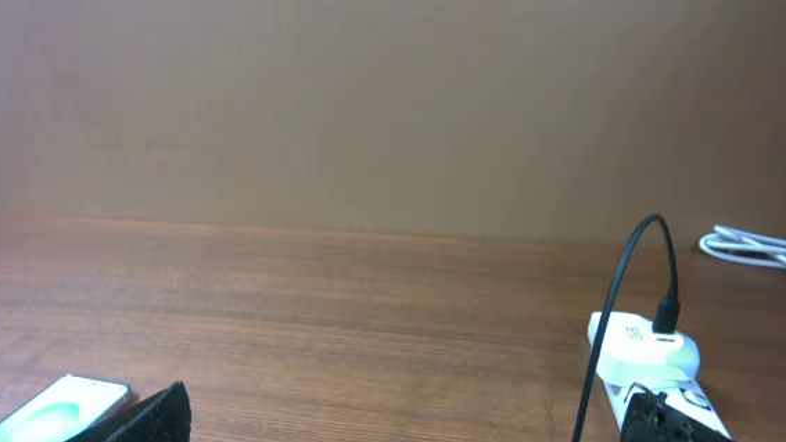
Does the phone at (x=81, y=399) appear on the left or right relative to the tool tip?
left
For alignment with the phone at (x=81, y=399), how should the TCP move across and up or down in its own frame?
left 25.0 centimeters and down 17.5 centimeters
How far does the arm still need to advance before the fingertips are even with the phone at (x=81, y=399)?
18.7 centimeters
